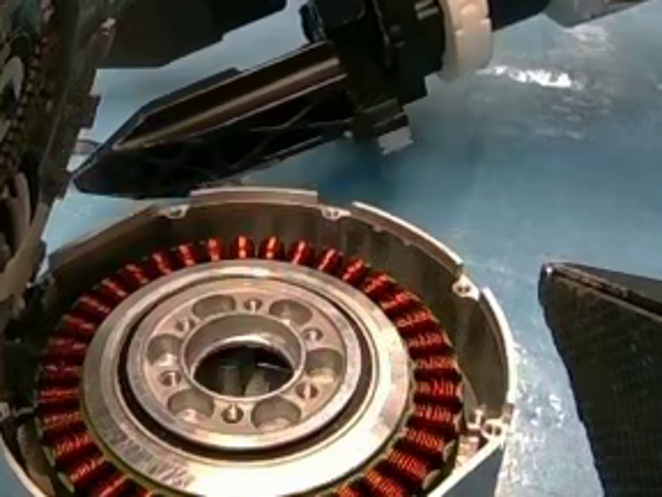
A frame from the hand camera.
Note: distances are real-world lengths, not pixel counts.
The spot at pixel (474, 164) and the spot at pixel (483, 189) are 1.2 centimetres apart.
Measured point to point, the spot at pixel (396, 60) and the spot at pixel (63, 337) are 10.6 centimetres apart.
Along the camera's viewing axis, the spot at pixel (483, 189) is 24.4 centimetres out.
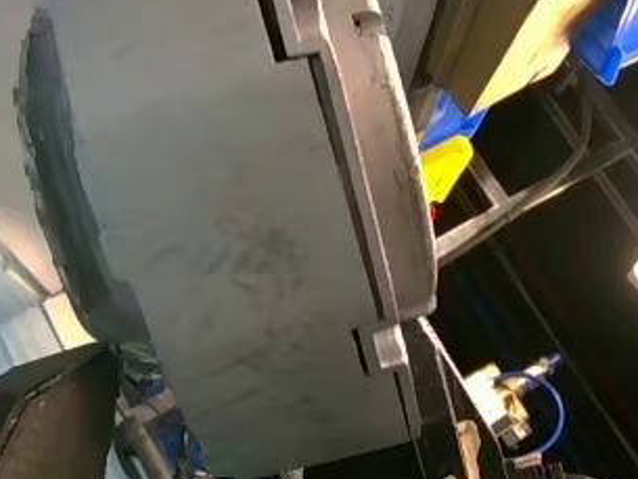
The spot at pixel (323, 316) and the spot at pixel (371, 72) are 2.8 centimetres apart.
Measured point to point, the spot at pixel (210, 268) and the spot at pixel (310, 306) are 1.2 centimetres apart.
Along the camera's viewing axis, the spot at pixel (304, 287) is 9.2 centimetres out.
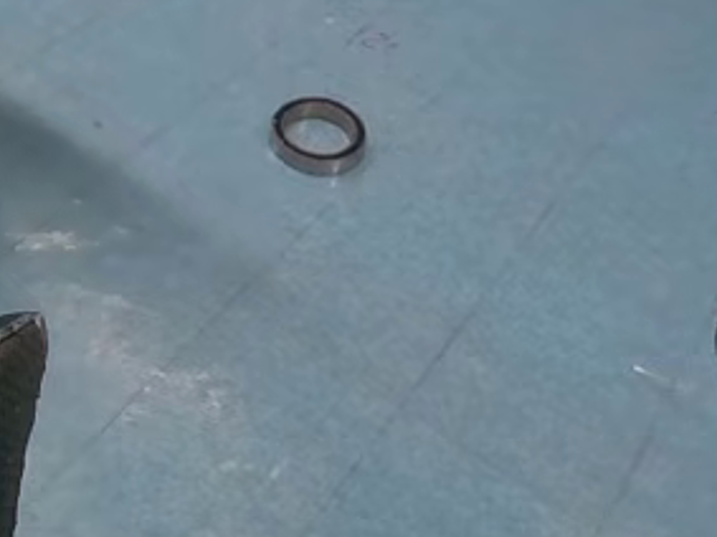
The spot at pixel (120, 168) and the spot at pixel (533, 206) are 8.8 centimetres apart.
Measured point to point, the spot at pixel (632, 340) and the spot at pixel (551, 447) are 3.3 centimetres apart.
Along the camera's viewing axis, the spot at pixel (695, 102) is 25.6 centimetres out.
